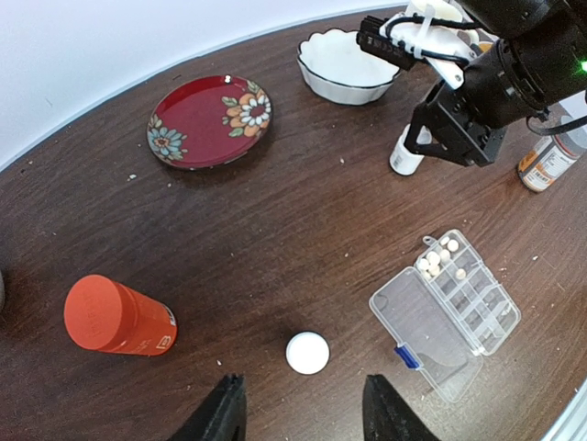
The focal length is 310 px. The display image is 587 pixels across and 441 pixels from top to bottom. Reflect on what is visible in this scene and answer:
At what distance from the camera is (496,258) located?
30.8 cm

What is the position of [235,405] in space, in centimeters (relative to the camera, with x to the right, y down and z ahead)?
(-1.8, 4.8, 7.5)

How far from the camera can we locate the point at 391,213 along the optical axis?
32.5 centimetres

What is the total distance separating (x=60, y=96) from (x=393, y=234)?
519mm

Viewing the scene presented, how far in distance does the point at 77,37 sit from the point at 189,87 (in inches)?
7.71

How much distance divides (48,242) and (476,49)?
504 millimetres

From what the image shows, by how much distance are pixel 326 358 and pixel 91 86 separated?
500 mm

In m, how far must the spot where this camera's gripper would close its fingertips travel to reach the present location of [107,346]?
0.151

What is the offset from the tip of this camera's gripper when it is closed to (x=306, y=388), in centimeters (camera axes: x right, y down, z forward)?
(0.3, 9.0, 16.1)

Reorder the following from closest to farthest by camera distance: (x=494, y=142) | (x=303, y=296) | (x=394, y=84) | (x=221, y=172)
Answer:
(x=494, y=142)
(x=303, y=296)
(x=221, y=172)
(x=394, y=84)

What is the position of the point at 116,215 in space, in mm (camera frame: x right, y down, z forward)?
(-213, -17, 313)

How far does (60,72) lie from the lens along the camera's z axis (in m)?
0.320

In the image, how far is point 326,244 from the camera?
0.309m

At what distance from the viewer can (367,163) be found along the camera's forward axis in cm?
34.9

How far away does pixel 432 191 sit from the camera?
339 mm

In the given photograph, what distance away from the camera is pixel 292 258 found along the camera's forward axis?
302 millimetres

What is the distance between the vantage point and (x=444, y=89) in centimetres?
19.2

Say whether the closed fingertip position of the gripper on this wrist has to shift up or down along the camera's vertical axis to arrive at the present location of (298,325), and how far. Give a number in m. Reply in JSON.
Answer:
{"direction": "down", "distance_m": 0.035}

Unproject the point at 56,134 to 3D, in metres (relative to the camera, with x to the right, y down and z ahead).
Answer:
(-0.383, -0.148, 0.362)

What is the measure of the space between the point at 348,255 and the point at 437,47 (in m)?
0.207

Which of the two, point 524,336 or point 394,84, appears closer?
point 524,336

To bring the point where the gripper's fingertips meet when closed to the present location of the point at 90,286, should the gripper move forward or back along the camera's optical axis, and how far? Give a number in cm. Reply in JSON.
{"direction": "forward", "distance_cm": 8.3}

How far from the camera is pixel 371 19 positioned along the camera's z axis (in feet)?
0.679

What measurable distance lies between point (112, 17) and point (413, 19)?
396 millimetres

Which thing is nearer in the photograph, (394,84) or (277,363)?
(277,363)

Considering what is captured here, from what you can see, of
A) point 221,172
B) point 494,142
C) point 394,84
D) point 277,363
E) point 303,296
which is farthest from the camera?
point 394,84
